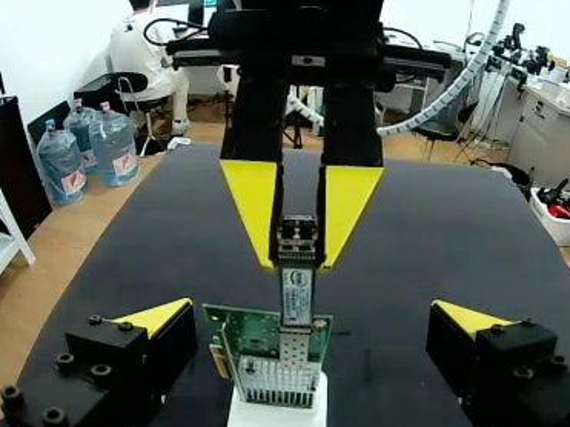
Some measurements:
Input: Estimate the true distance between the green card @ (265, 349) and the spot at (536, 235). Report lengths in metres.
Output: Straight line: 0.480 m.
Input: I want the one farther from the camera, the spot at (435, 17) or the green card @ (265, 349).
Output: I'd go with the spot at (435, 17).
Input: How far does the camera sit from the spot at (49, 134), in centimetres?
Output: About 144.8 cm.
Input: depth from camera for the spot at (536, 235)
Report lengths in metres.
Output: 0.408 m from the camera.
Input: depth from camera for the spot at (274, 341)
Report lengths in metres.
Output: It's 0.168 m away.
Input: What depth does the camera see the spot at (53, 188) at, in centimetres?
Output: The camera is 155.4 cm from the spot at (53, 188).
